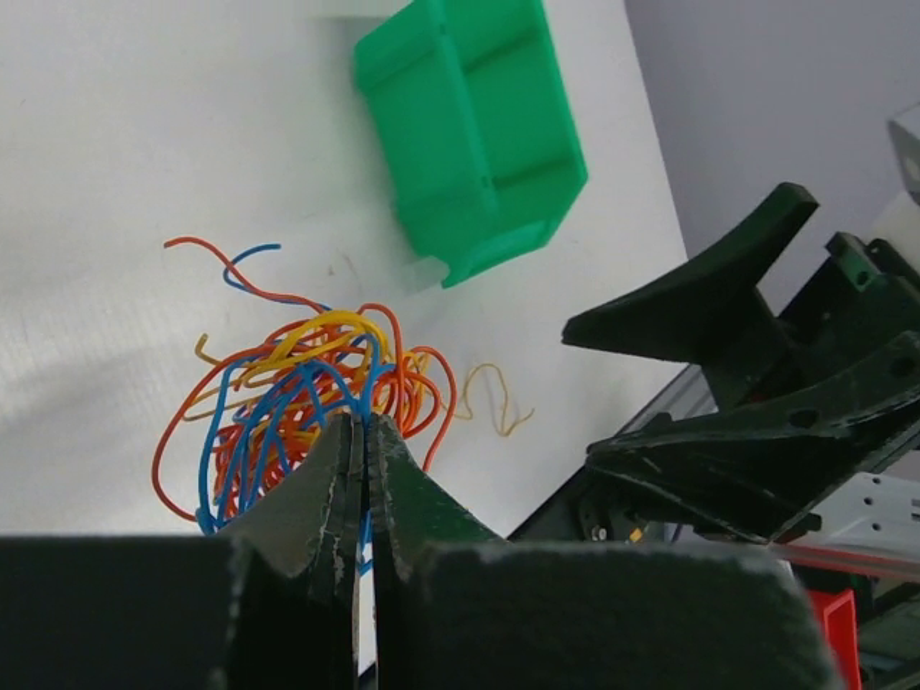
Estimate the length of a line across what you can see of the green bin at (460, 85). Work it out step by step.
Real size ≈ 13.4 cm
Opposite edges: (385, 158), (566, 101)
Apparent size = √((566 − 385)² + (158 − 101)²) = 190 px
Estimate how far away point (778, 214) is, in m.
0.277
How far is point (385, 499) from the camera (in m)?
0.091
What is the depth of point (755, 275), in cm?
29.3
